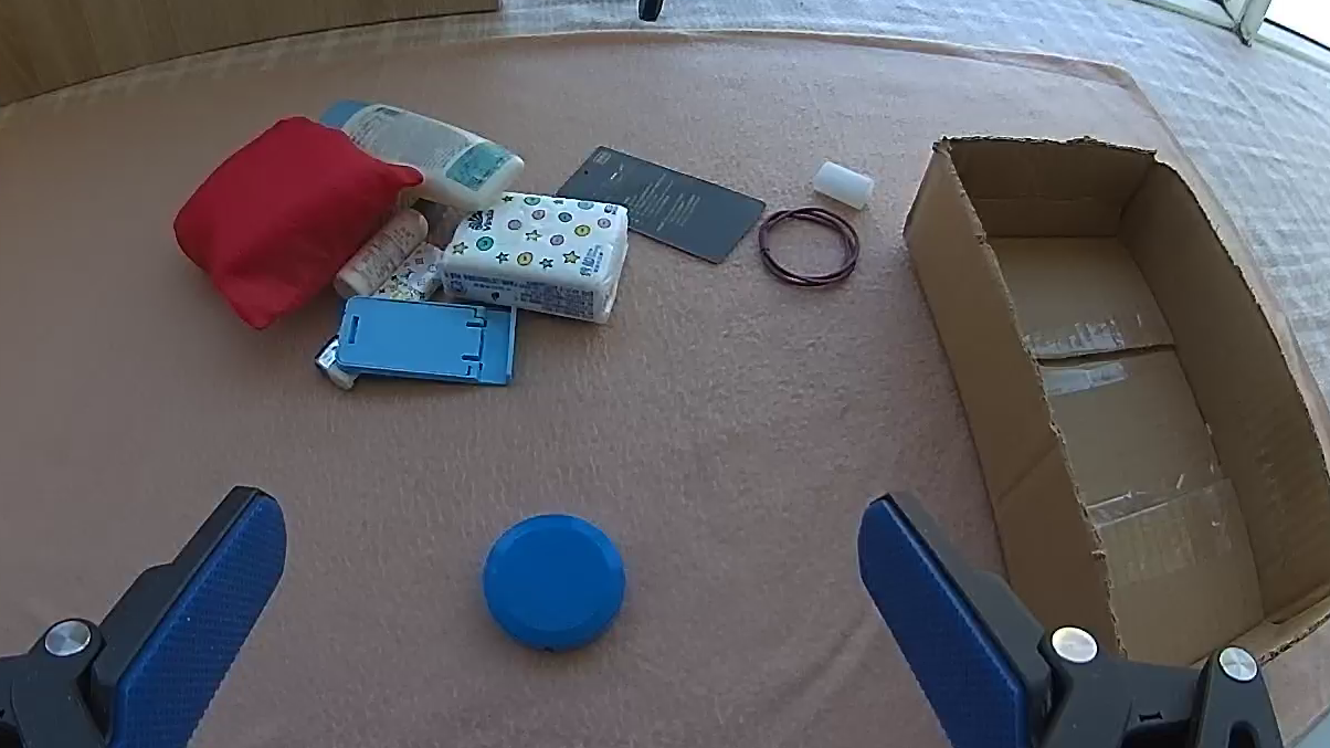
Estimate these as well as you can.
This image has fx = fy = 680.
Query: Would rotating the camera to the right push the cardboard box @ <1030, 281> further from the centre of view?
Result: no
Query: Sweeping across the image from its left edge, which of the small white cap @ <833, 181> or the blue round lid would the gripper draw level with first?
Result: the blue round lid
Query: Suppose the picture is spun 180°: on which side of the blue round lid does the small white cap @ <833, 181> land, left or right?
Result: left
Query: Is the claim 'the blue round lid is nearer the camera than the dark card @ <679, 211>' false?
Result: no
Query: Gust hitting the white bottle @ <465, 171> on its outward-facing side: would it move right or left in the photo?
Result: right
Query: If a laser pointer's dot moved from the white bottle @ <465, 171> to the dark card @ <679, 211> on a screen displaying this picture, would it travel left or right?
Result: right
